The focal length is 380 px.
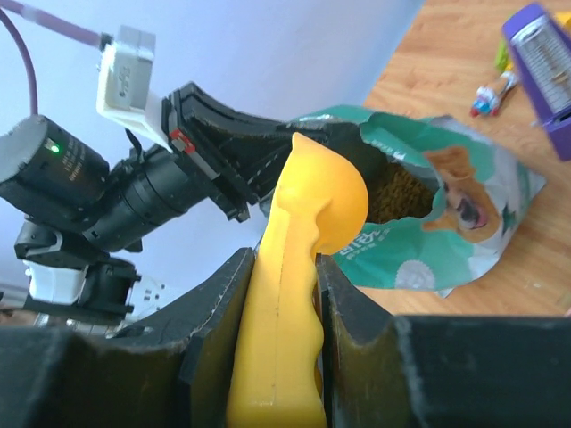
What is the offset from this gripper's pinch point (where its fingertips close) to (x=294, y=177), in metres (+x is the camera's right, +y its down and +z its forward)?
(0.005, -0.034, 0.032)

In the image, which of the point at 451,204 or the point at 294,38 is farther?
the point at 294,38

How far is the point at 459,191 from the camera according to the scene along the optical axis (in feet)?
1.069

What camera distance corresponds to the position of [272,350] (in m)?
0.091

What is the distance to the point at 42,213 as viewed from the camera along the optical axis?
0.947 feet

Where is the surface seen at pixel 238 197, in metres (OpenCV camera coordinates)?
(-0.038, -0.014, 0.315)

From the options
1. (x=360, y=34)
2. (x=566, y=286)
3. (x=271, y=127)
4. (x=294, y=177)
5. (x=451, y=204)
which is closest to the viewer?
(x=294, y=177)

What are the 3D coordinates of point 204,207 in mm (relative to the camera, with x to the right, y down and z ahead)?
(-183, -15, 880)

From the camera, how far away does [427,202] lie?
1.105 feet

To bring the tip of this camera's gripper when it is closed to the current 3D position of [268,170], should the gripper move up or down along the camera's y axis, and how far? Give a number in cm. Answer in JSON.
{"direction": "up", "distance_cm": 5.3}

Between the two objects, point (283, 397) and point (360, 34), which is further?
point (360, 34)

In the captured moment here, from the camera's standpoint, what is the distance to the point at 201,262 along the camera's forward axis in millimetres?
935

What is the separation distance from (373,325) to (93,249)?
1.075 feet

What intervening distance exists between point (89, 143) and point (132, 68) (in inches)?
21.99

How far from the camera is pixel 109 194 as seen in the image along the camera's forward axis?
1.001 feet

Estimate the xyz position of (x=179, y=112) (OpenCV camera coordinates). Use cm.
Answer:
(-7.4, -7.1, 27.1)

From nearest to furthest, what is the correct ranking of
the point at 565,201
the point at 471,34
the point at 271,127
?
the point at 271,127 → the point at 565,201 → the point at 471,34

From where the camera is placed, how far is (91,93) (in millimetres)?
692

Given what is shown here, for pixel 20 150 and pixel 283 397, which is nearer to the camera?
pixel 283 397

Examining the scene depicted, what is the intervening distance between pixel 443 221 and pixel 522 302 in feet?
0.742

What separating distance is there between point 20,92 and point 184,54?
27.8 centimetres

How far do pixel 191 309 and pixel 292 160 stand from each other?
0.382 ft

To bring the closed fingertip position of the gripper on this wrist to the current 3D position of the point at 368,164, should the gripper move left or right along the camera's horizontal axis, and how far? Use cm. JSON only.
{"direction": "right", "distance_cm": 6.7}

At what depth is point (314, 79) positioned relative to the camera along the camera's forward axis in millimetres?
852

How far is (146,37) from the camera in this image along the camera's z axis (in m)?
0.245

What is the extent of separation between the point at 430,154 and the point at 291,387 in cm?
27.3

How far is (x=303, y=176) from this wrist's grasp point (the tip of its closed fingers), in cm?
4.8
